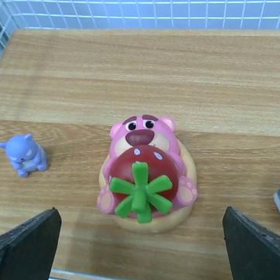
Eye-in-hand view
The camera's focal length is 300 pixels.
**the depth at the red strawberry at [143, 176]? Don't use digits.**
One hundred nineteen millimetres.

